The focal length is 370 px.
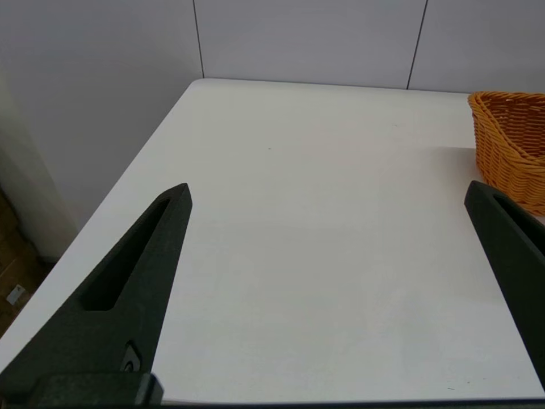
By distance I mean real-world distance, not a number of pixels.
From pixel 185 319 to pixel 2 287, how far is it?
40.26 inches

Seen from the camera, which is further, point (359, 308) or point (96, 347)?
point (359, 308)

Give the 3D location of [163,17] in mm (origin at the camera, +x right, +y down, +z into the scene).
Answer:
(-186, -321, 650)

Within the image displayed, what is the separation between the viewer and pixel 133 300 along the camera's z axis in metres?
0.082

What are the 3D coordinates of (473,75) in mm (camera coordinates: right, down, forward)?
(385, -247, 667)

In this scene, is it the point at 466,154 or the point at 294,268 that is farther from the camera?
the point at 466,154

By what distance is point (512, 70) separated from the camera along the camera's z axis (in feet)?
2.134

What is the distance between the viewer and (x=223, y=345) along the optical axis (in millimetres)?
306

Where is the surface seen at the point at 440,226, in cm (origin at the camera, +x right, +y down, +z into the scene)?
(19.7, 2.6, 41.3)

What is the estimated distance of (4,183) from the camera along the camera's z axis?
1.008m

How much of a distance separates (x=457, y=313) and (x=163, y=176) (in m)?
0.373

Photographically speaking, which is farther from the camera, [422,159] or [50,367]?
[422,159]

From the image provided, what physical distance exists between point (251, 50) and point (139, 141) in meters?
0.321

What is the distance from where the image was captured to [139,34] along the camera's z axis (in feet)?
2.206

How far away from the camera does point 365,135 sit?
56.4 centimetres

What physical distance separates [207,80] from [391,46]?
34.4cm

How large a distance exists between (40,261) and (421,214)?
3.938ft

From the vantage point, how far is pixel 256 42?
2.183 ft

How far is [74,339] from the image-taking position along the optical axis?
7.3cm

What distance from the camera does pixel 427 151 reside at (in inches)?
20.99

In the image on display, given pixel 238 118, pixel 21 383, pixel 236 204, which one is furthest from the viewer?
pixel 238 118

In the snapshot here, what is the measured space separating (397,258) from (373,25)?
45.0 centimetres

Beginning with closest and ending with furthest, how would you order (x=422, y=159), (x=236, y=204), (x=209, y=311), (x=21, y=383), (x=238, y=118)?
(x=21, y=383)
(x=209, y=311)
(x=236, y=204)
(x=422, y=159)
(x=238, y=118)
